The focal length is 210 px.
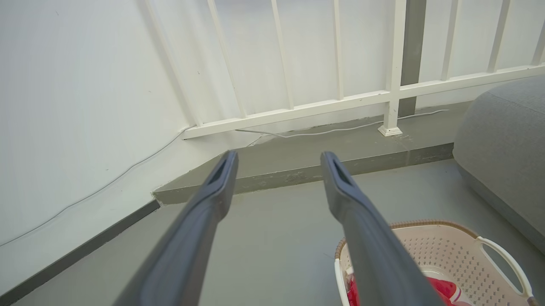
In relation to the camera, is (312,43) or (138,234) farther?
(312,43)

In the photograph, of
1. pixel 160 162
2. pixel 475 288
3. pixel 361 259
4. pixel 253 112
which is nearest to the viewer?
pixel 361 259

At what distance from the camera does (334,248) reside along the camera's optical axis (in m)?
0.57

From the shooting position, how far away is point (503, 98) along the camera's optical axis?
463 mm

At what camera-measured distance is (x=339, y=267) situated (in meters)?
0.39

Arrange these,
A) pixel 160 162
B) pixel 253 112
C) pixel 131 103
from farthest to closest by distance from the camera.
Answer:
1. pixel 253 112
2. pixel 160 162
3. pixel 131 103

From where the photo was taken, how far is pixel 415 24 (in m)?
0.84

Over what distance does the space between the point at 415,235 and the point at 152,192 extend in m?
0.89

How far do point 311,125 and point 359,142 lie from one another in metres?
0.29

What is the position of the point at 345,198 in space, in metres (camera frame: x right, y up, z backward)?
(0.028, -0.020, -0.079)

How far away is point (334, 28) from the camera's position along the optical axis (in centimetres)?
68.0

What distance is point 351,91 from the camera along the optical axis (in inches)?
39.78

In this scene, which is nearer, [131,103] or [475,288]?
[475,288]

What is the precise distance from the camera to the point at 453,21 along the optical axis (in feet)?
2.23

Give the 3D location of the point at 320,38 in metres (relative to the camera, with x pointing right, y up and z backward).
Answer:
(0.210, 0.467, -0.899)

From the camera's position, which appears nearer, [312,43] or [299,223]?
[299,223]

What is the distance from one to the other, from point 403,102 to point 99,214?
1.36m

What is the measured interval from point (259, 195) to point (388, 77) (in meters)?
0.67

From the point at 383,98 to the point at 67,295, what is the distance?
1.25 meters

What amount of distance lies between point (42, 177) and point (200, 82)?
598 mm

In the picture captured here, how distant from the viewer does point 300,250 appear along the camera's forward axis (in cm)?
58.8

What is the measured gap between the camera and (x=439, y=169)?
28.79 inches

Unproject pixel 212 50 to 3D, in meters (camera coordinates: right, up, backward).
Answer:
(-0.248, 0.393, -0.853)
